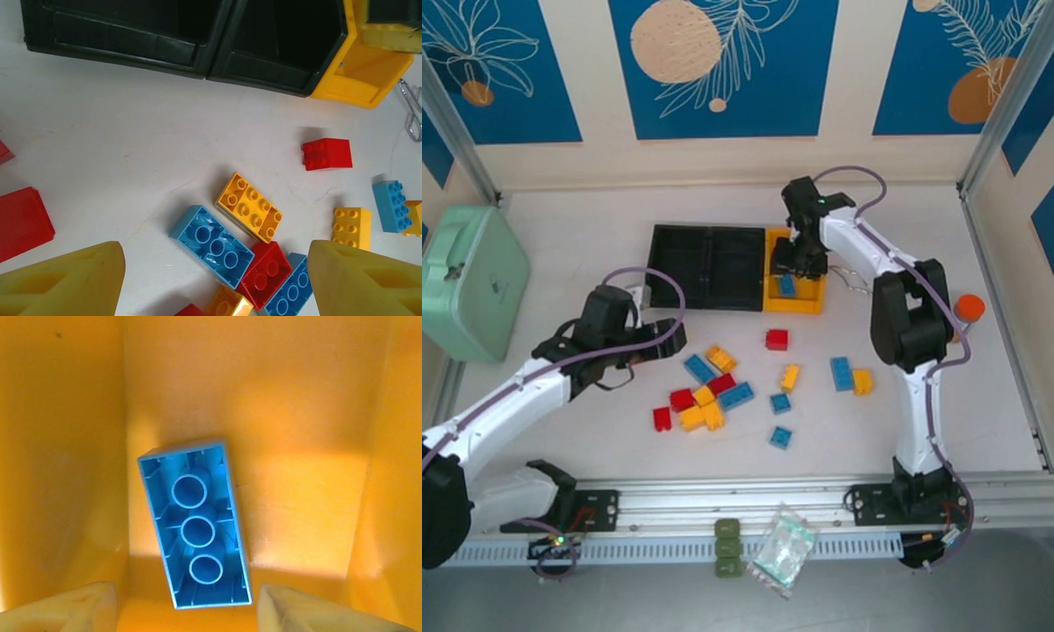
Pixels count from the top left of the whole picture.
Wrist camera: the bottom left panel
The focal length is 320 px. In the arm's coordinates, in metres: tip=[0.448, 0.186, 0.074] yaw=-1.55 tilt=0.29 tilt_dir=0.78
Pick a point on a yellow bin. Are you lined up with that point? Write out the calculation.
Yellow bin: pixel (315, 385)
Where the gripper would land: (201, 555)
Offset right in the picture ≈ 0.037 m
Offset up in the picture ≈ 0.061 m
Picture right, in the arm's axes = (cos(yaw), sin(yaw)) = (cos(-1.55), sin(-1.55)) = (0.021, -1.000)
Picture up, in the arm's axes = (-sin(yaw), cos(yaw)) = (1.000, 0.021)
Move = offset right × picture right + offset up × picture up = 0.037 × (0.021, -1.000) + 0.061 × (1.000, 0.021) = (0.062, -0.036) m
Target = tip + move = (0.448, 0.186) + (0.062, -0.036) = (0.510, 0.150) m
Length of the move = √(0.062² + (-0.036)²) = 0.072 m
Lined up (within 0.02 m)? 0.072 ≥ 0.02, so no
